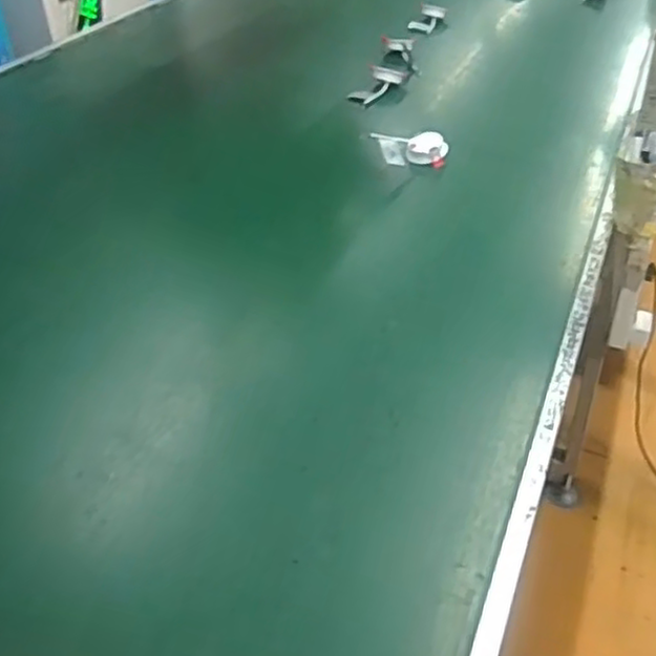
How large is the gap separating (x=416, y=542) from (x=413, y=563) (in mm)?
21

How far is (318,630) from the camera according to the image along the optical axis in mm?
681

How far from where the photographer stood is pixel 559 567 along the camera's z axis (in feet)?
4.785

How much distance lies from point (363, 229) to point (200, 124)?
0.641 meters

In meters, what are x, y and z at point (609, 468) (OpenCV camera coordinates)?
(0.615, 0.304, 1.589)

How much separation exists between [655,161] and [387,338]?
1.537 feet

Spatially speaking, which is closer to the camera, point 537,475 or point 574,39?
point 537,475

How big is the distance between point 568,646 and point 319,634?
2.776ft

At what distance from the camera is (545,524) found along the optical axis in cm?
154.5

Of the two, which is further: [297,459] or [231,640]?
[297,459]

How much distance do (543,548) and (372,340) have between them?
0.758m

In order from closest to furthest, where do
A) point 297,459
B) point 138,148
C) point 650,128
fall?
point 297,459 → point 650,128 → point 138,148

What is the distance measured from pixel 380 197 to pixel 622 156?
40.2 centimetres

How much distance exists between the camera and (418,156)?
1221 mm

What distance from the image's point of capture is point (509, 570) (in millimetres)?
673

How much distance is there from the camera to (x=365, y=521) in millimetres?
744

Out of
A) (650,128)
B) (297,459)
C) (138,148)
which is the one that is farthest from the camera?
(138,148)

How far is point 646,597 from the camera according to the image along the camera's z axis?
1.401 m

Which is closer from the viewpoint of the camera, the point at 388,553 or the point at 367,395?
the point at 388,553

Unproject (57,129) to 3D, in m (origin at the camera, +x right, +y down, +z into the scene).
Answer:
(-0.584, -0.435, 1.613)

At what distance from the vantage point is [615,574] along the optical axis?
4.707 feet

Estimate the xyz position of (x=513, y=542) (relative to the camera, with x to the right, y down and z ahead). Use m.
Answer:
(0.174, 0.196, 0.694)

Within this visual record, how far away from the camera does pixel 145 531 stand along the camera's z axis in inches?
29.85
